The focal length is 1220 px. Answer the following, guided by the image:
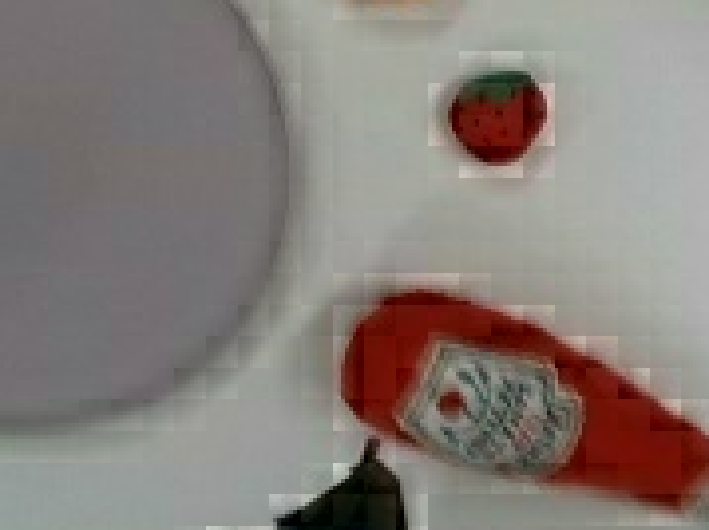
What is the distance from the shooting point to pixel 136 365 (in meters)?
0.572

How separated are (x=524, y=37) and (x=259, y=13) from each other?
0.410 ft

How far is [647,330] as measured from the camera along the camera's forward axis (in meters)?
0.578

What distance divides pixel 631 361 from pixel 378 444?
12.6cm

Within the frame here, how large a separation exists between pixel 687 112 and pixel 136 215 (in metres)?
0.263

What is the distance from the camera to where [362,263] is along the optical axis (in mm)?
578

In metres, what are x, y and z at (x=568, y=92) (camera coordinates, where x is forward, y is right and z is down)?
(0.582, 0.101, -0.081)

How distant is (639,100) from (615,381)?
135 mm

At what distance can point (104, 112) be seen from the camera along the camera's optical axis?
1.849 ft

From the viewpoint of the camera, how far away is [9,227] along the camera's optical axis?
1.843 ft

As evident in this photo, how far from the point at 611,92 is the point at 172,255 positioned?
221mm

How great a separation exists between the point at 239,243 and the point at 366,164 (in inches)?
2.78

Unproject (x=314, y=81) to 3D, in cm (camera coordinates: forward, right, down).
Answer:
(57.5, -1.8, -8.6)

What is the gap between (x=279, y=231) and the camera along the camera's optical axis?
1.899ft

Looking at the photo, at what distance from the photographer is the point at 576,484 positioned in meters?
0.553

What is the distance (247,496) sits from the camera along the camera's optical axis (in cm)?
57.6

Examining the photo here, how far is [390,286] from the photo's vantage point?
22.80 inches

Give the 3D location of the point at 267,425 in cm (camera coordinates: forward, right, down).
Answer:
(57.8, -4.1, 7.6)
